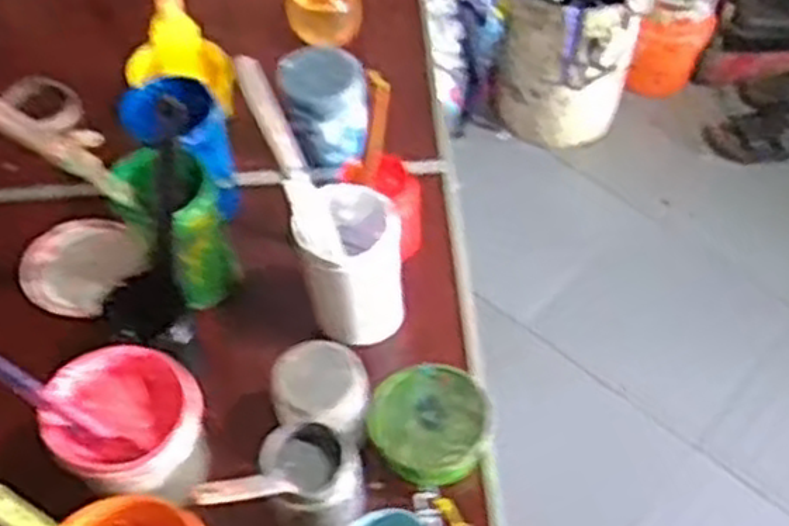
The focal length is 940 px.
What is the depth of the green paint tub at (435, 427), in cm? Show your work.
Endpoints: (428, 363), (428, 491)
Physical span ≈ 12.7 cm
Apparent span = 491 - 363 = 128 px
Distance = focal length × physical span / apparent span = 940 × 12.7 / 128 = 93.3 cm
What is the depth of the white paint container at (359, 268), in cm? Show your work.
Endpoints: (346, 183), (346, 345)
Physical span ≈ 16.7 cm
Apparent span = 345 - 183 = 162 px
Distance = focal length × physical span / apparent span = 940 × 16.7 / 162 = 96.9 cm
